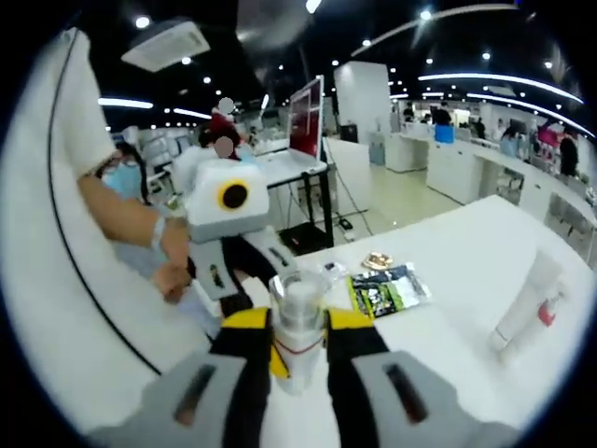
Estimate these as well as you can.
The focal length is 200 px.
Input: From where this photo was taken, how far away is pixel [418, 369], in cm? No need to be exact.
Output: I'd estimate 5 cm.
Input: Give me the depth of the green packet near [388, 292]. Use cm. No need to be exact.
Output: The green packet near [388, 292] sits about 33 cm away.
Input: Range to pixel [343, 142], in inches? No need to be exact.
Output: Its depth is about 87 in.
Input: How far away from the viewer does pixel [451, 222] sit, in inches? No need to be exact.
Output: I'd estimate 19 in.
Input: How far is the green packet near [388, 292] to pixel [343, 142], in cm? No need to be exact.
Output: roughly 221 cm
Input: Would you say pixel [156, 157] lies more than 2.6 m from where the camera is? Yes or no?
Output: yes
